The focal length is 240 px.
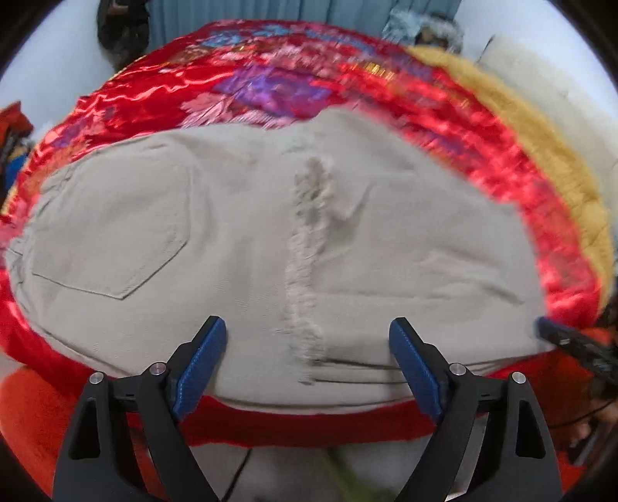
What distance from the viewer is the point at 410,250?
0.590 feet

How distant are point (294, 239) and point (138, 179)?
0.152m

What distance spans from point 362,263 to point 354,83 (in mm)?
381

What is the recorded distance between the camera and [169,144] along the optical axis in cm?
19.4

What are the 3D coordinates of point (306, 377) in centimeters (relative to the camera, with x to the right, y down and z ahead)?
(0.0, 6.1, 10.9)

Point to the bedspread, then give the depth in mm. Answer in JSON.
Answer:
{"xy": [270, 89], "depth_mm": 292}

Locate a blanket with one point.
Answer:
(541, 146)

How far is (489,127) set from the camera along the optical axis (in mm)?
451

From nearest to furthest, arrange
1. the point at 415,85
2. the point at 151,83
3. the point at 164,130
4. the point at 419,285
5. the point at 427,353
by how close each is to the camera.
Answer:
the point at 427,353 → the point at 419,285 → the point at 164,130 → the point at 151,83 → the point at 415,85

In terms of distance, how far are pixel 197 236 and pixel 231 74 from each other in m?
0.334

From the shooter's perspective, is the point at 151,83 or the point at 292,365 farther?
the point at 151,83

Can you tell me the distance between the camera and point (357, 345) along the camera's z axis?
126 mm

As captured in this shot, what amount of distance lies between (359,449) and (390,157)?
273mm

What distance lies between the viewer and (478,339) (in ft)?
0.465

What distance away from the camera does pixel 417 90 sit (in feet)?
1.476

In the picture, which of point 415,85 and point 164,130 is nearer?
point 164,130

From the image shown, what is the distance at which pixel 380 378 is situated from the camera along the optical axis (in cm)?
11.6

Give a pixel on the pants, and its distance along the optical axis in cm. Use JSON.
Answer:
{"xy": [240, 239], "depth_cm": 15.3}

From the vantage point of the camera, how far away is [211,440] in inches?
3.86

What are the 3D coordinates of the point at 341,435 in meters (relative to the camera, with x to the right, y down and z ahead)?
(0.022, 0.109, 0.115)
